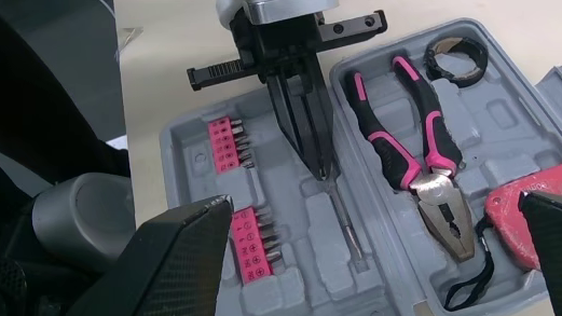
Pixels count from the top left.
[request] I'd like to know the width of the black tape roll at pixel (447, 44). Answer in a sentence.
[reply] The true width of the black tape roll at pixel (447, 44) is 1.7 in.
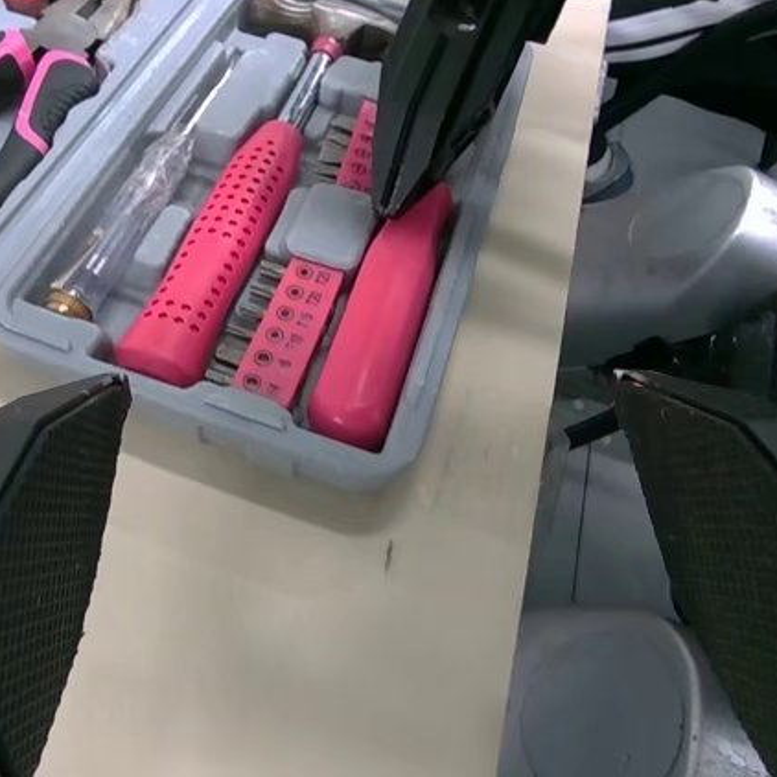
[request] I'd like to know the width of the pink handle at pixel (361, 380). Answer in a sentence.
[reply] The true width of the pink handle at pixel (361, 380) is 0.8 in.
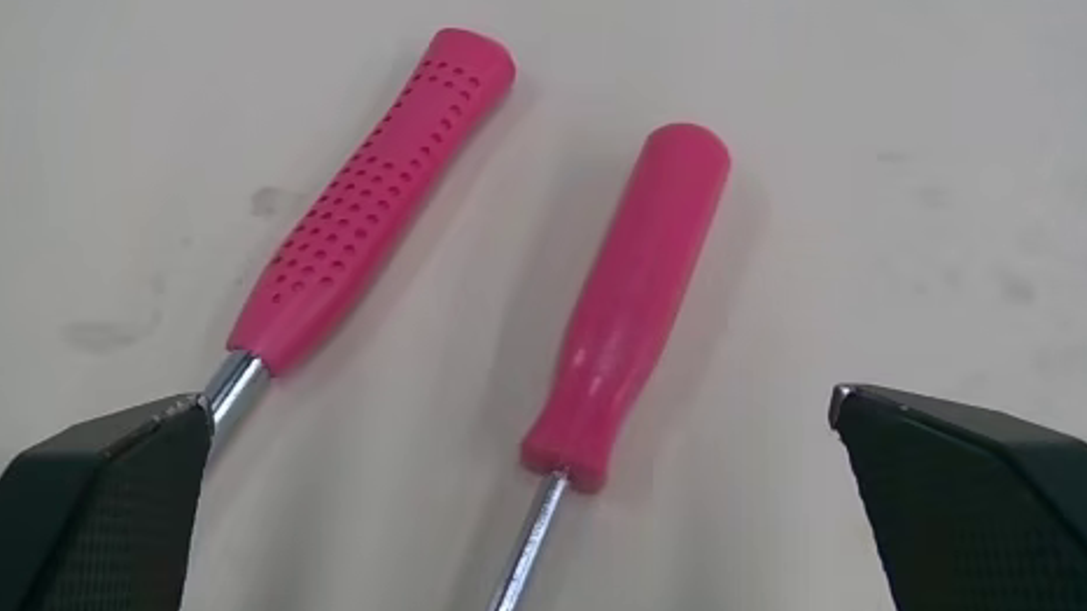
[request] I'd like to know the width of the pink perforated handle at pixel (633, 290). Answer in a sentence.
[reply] The true width of the pink perforated handle at pixel (633, 290) is 0.8 in.
